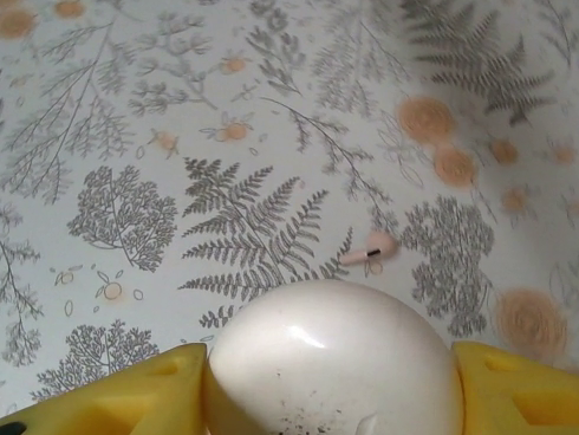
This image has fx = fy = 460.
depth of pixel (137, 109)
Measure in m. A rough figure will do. Around 0.31 metres.
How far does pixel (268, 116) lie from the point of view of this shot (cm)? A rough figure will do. 31 centimetres, roughly.
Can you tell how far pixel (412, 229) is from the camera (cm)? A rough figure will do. It's 28 centimetres away.
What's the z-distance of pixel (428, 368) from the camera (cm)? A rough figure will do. That's 8 centimetres.
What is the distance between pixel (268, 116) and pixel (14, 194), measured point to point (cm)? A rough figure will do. Somewhere around 16 centimetres.
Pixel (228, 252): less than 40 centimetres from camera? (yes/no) Yes
